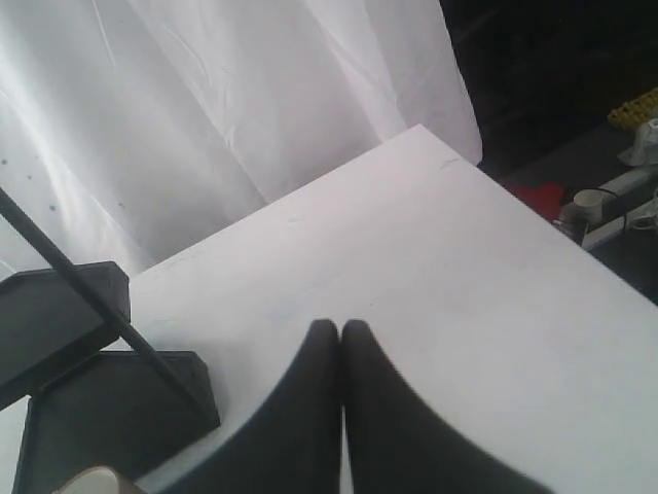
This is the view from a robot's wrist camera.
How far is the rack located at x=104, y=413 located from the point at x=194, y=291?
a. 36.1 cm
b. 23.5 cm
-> b
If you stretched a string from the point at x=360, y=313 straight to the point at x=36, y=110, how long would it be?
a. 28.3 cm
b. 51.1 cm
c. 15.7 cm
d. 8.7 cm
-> b
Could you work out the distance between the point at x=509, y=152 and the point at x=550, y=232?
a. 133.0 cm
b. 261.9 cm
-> a
